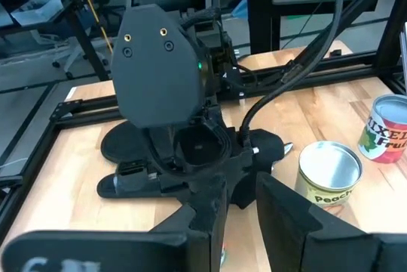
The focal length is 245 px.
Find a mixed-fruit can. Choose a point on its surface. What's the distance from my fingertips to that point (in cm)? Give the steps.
Where the fingertips would meet: at (239, 181), depth: about 11.0 cm
Mixed-fruit can: at (392, 128), depth: about 32.7 cm
Forward = object depth - fingertip depth = 32.7 - 11.0 = 21.7 cm
Right of the fingertips: about 22.7 cm
Down from the fingertips: about -3.3 cm
Distance = sqrt(forward^2 + right^2 + down^2) = sqrt(21.7^2 + 22.7^2 + (-3.3)^2) = 31.6 cm
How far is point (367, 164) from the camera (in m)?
0.38
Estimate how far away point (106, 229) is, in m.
0.37
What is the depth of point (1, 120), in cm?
215.2
